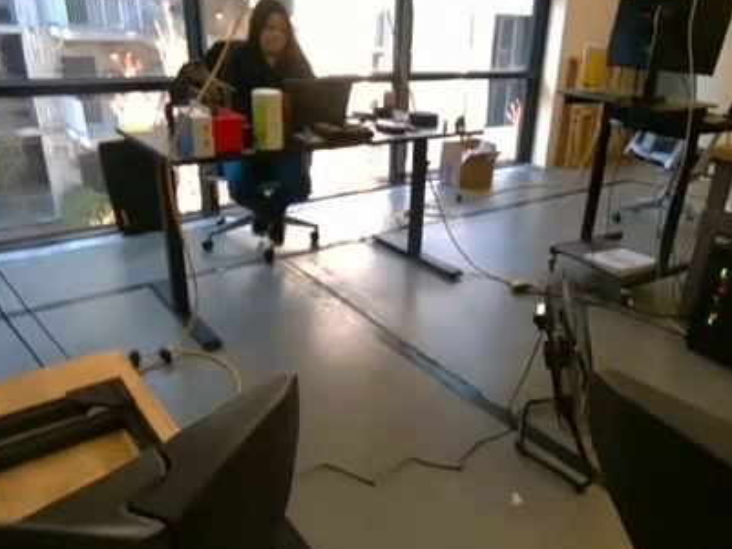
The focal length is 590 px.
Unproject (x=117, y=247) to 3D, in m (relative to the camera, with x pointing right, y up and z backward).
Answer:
(-1.433, 0.157, -3.496)

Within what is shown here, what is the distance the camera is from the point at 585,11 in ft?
15.612

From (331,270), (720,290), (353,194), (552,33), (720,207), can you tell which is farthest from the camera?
(552,33)

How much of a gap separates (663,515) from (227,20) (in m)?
3.872

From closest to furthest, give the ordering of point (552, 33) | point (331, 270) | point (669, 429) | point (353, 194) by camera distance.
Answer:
point (669, 429) < point (331, 270) < point (353, 194) < point (552, 33)

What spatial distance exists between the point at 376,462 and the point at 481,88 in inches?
154.80

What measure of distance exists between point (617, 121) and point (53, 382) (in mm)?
2929

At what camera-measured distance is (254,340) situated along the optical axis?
2580 millimetres

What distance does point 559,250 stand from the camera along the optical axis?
3.256 meters

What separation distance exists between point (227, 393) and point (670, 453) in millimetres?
2224

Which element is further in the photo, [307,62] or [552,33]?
[552,33]

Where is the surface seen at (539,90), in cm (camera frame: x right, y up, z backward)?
(157.8, 167.2, -530.4)

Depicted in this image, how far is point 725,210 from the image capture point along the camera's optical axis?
256.8 centimetres

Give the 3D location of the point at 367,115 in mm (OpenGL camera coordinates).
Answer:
(14, 802, -3010)

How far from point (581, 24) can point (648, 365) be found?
347.2 cm

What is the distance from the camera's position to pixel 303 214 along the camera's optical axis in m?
4.083

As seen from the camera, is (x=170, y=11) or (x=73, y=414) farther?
(x=170, y=11)

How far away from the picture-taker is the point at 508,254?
3.551 metres

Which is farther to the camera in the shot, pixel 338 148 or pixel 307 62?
pixel 307 62

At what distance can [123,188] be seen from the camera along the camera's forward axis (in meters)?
3.484

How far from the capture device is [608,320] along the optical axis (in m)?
2.798

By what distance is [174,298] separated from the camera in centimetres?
269.0

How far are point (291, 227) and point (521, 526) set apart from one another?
8.667 ft
